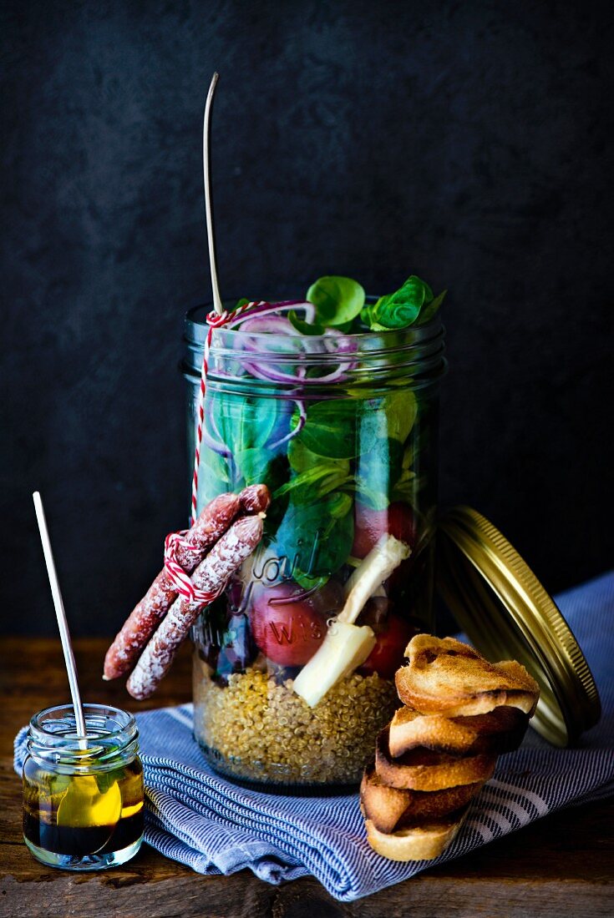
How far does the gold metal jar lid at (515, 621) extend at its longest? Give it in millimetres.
Maybe 92 millimetres.
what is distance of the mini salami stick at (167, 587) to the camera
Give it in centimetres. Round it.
Depth: 56 centimetres.
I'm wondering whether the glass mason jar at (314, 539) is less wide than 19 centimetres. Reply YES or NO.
YES
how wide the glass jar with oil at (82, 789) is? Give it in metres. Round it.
0.04 metres or so.
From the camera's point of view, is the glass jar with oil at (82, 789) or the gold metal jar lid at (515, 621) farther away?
It's the gold metal jar lid.
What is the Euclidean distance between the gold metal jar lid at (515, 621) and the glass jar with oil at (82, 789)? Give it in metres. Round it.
About 0.17 metres.
